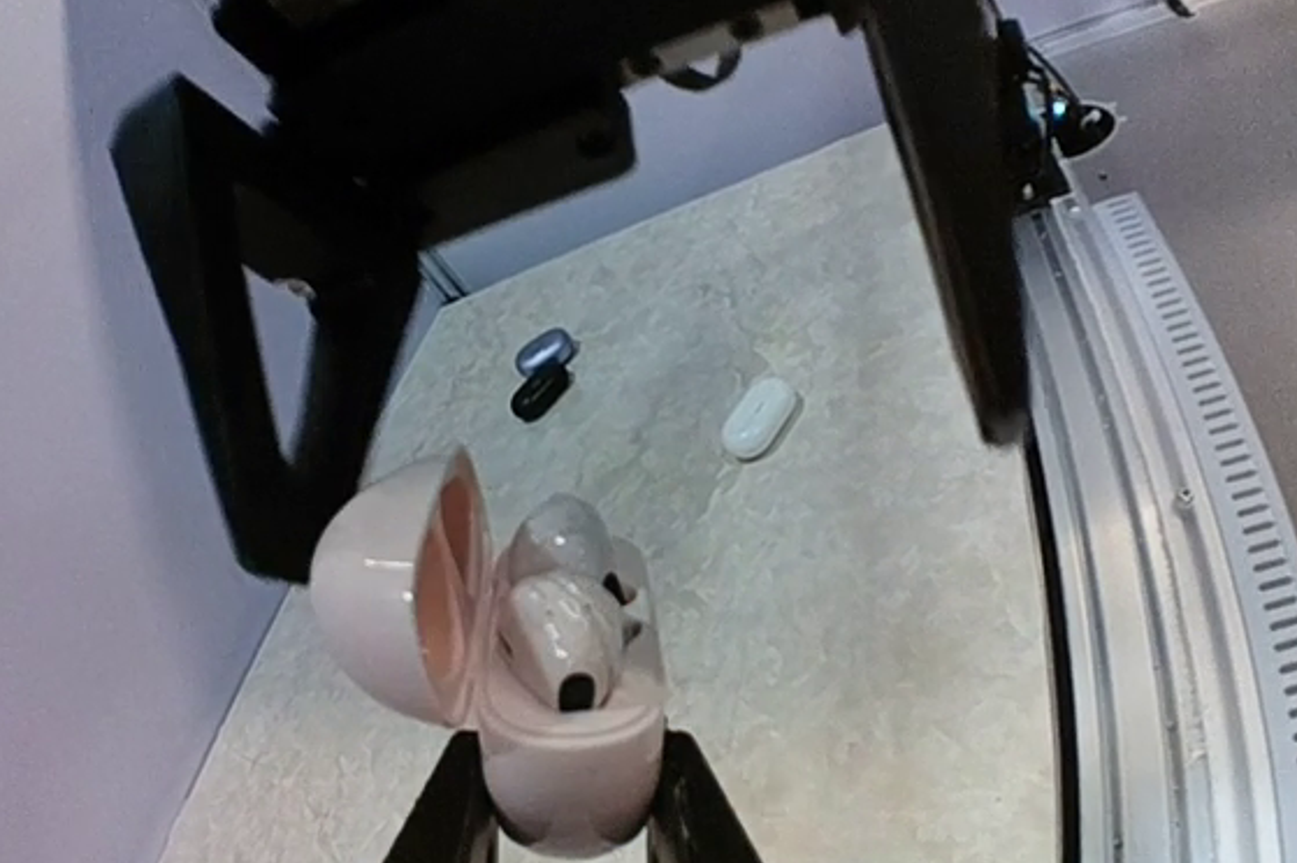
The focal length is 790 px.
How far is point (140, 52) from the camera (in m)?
0.819
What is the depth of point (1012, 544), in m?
0.374
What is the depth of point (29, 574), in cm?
57.9
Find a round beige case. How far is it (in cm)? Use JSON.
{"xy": [407, 590], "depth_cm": 7.7}
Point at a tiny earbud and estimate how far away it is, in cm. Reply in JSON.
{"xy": [562, 643], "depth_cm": 7.9}
